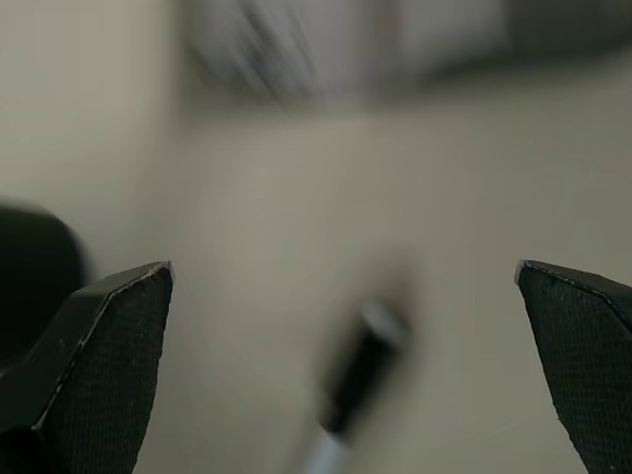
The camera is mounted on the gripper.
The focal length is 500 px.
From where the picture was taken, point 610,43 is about 134 mm away.
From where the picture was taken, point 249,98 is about 164 mm away.
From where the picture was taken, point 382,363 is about 146 mm away.
